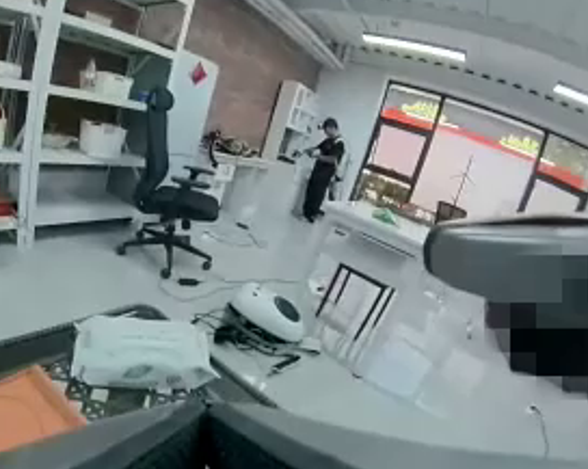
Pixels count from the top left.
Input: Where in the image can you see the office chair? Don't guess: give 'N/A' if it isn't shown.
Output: (180, 210)
